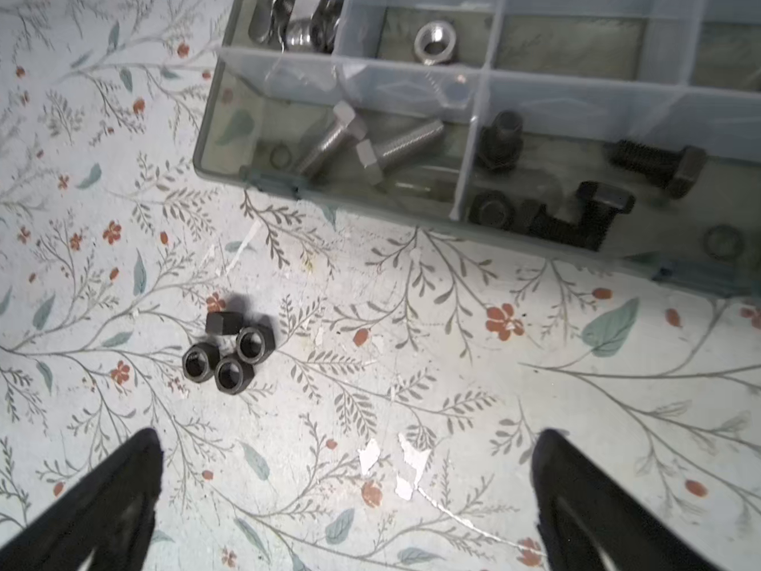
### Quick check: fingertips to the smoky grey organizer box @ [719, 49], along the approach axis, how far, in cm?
14.6 centimeters.

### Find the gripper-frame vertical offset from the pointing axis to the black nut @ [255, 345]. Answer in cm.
8.3 centimeters down.

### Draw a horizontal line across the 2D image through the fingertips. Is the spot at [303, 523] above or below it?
Below.

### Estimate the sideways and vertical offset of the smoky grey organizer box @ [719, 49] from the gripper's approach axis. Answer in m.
0.189 meters to the right, then 0.076 meters up.

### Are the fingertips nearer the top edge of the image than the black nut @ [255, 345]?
No.

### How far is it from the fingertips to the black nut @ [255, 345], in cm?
16.2 centimeters.

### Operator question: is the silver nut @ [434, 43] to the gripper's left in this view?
No.

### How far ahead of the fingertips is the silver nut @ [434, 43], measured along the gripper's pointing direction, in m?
0.193 meters.

